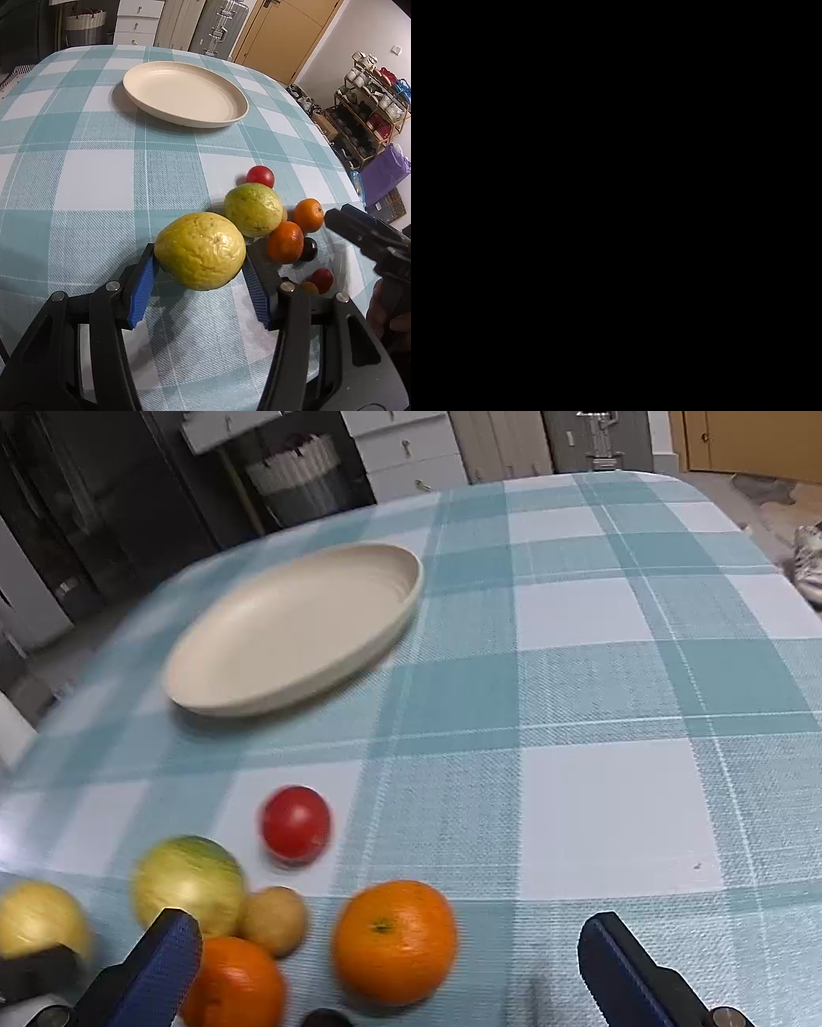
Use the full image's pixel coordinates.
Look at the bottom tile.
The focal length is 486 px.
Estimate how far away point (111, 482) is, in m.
1.58
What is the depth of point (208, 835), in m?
0.23
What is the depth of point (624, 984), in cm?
8.4
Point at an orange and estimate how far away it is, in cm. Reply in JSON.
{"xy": [394, 943], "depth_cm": 13.4}
